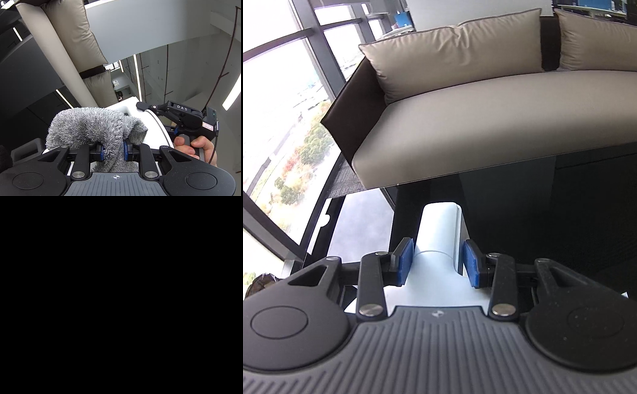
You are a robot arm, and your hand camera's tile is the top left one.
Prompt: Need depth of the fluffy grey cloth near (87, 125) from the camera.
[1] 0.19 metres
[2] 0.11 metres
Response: [2] 0.11 metres

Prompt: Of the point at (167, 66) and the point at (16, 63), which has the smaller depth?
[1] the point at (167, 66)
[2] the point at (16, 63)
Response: [2] the point at (16, 63)

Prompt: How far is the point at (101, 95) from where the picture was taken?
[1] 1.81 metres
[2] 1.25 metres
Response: [1] 1.81 metres

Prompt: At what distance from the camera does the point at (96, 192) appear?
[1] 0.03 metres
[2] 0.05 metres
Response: [2] 0.05 metres

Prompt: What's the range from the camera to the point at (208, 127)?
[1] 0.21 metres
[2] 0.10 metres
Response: [1] 0.21 metres

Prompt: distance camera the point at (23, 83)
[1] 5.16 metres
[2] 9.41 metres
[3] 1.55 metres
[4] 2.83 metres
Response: [3] 1.55 metres

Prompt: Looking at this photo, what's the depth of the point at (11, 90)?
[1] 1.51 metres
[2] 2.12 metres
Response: [1] 1.51 metres

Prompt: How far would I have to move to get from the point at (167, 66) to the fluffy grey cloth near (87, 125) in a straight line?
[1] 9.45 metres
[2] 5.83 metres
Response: [2] 5.83 metres

